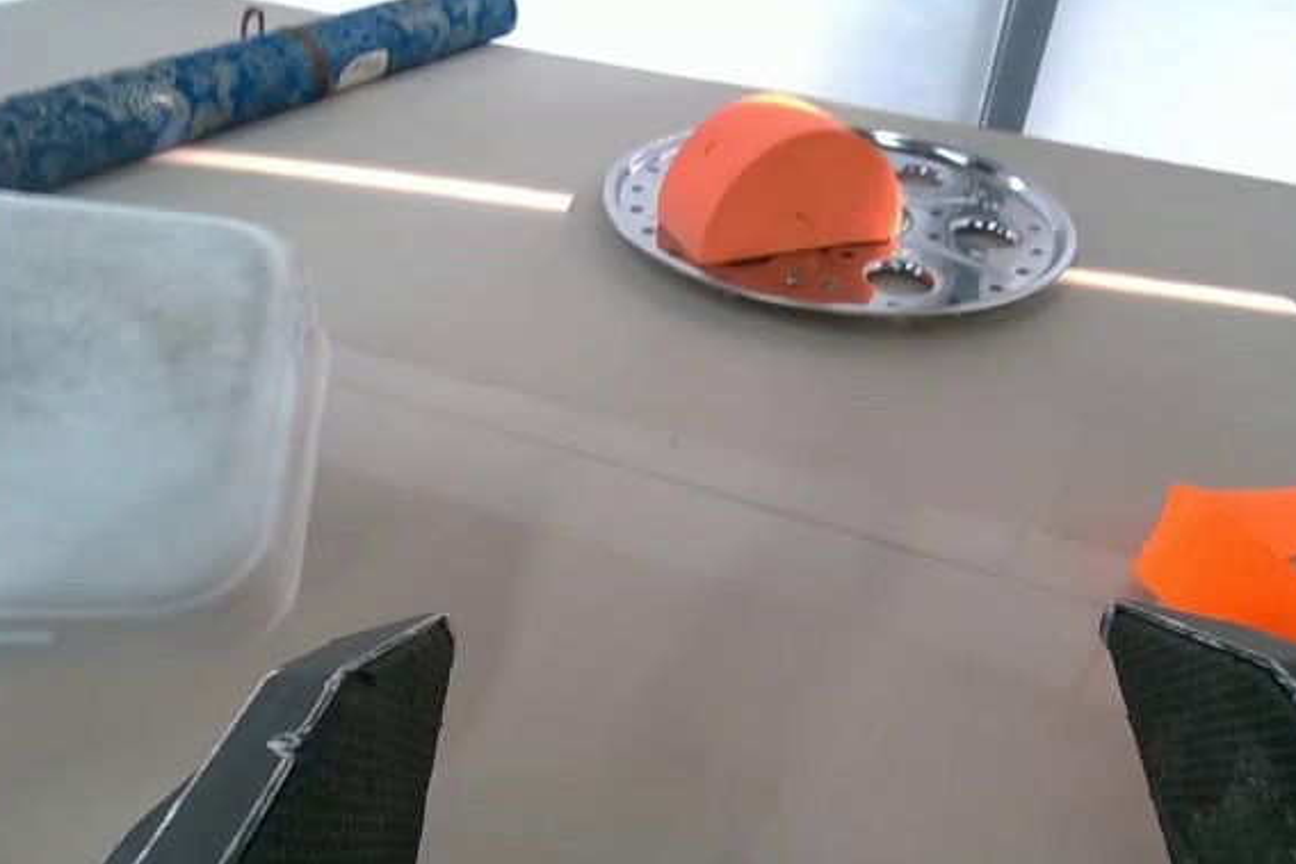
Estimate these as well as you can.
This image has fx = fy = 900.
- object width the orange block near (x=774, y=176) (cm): 6
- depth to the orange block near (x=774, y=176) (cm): 34
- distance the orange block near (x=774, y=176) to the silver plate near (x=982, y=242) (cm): 11
